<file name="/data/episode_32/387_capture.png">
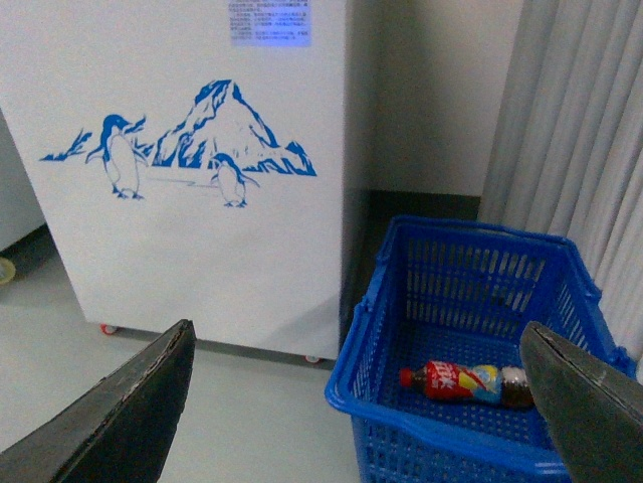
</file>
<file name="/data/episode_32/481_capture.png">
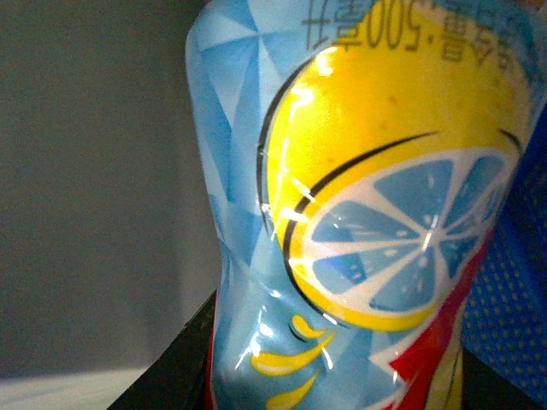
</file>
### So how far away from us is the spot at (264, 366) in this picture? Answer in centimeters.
6.6 centimeters

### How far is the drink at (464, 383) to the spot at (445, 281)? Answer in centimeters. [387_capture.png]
20.5 centimeters

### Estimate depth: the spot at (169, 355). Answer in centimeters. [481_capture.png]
7.0 centimeters

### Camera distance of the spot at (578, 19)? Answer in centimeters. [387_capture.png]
66.7 centimeters

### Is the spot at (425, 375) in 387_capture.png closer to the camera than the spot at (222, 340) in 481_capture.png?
nope

